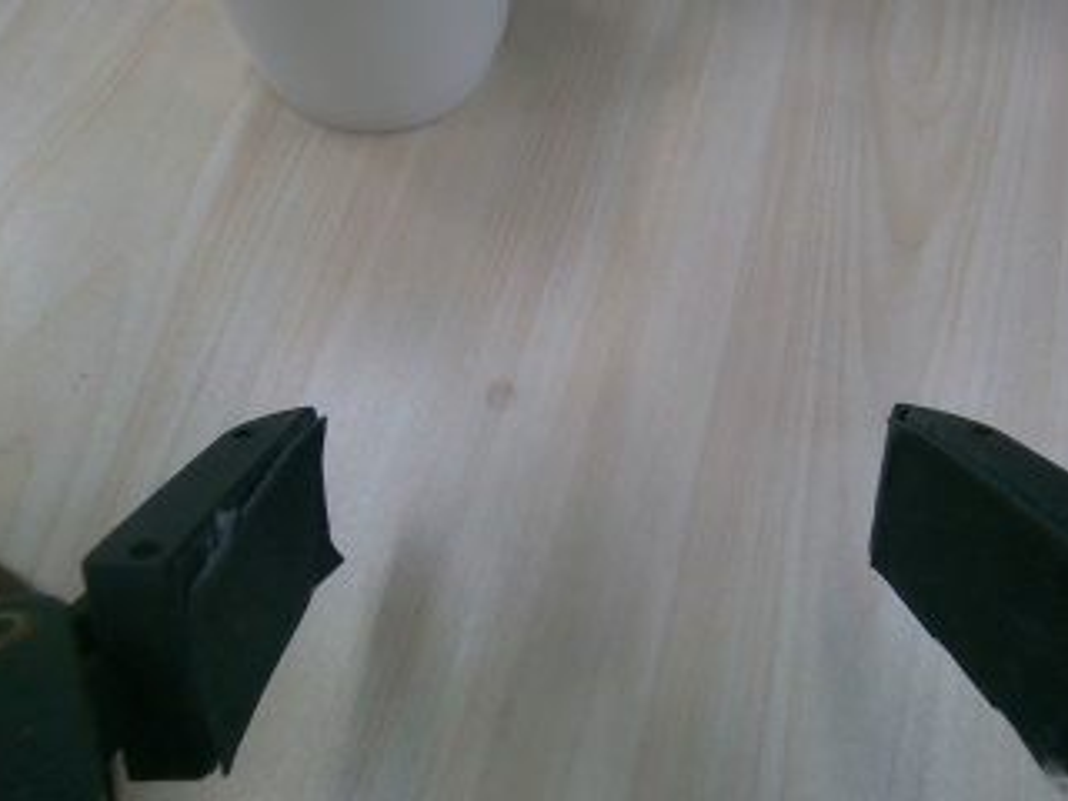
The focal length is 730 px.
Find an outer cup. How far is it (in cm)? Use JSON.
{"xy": [372, 61], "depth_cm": 14.9}
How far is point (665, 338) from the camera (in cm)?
15.6
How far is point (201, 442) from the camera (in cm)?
14.3
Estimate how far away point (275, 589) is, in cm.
8.1
